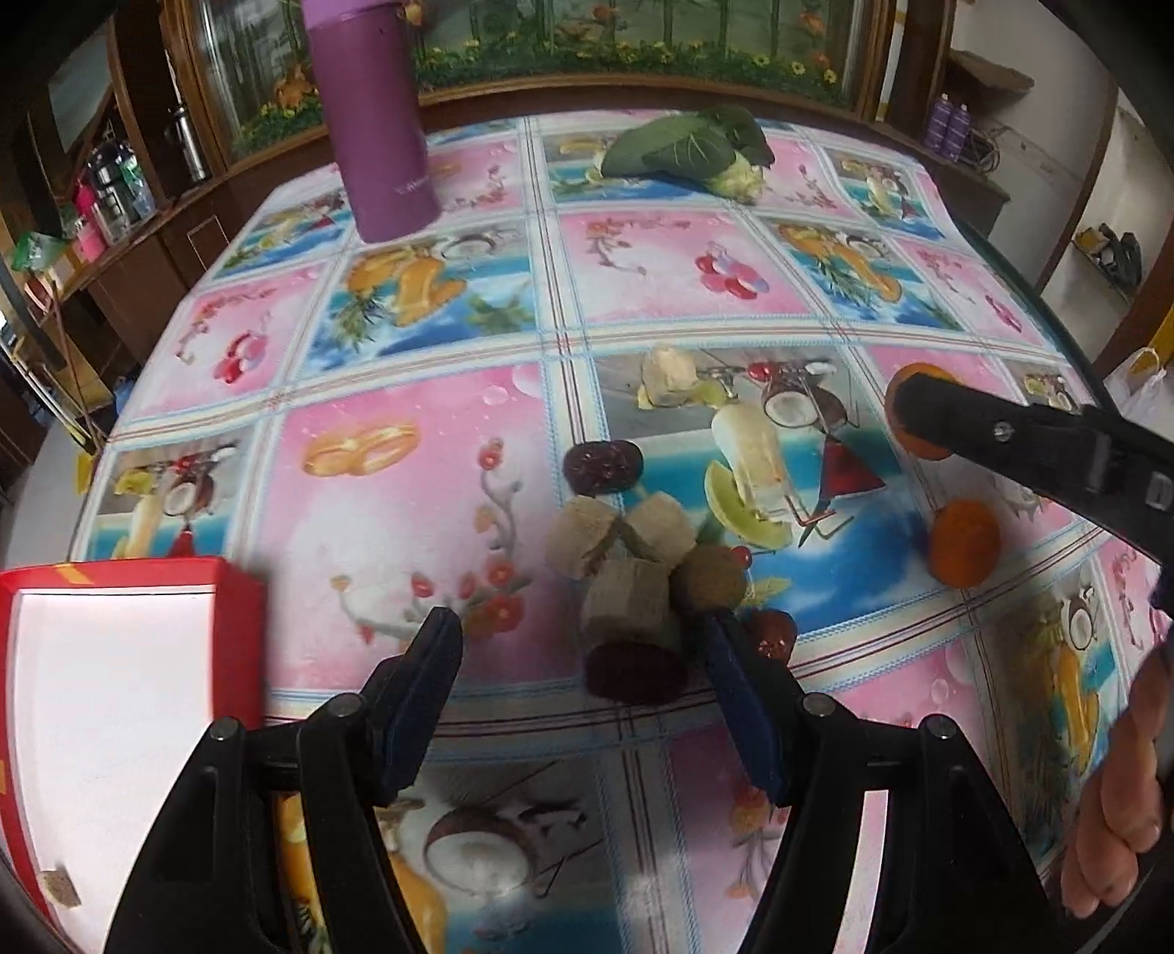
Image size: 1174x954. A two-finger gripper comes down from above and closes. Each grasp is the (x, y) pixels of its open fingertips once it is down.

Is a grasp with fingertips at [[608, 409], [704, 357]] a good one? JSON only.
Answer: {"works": true}

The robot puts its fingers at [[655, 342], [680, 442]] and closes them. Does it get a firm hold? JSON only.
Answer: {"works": true}

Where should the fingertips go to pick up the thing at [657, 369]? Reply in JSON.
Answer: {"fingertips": [[613, 376], [720, 398]]}

